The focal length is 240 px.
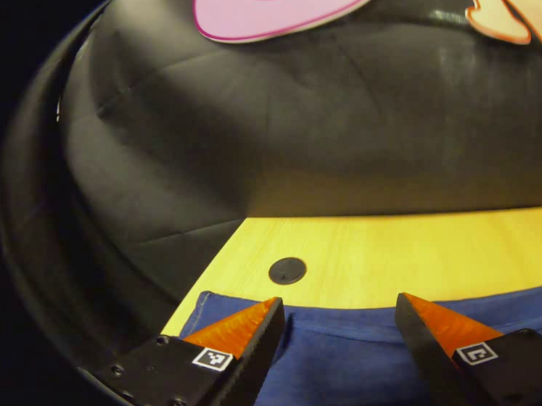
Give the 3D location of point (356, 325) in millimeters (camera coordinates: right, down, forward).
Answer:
(81, 148, 201)

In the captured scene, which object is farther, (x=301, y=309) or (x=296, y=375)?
(x=301, y=309)

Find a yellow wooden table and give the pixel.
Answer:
(438, 251)

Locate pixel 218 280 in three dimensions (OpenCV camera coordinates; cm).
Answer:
(-9.3, 14.0, 35.5)

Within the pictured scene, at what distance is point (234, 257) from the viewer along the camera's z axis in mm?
399

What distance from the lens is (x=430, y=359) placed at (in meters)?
0.063

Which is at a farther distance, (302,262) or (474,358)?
(302,262)

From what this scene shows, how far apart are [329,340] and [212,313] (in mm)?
164

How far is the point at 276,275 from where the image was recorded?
0.327m

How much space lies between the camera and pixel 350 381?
0.480 feet

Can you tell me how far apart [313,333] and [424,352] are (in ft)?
0.541

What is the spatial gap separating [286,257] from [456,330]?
29.5 centimetres

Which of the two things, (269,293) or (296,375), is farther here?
(269,293)

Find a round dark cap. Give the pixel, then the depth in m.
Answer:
(287, 270), 0.330 m

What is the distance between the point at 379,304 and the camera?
8.85 inches

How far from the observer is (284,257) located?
0.362 m

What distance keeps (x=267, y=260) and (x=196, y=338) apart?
0.278 metres

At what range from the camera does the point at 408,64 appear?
0.516 feet

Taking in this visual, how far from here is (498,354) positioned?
0.035 meters
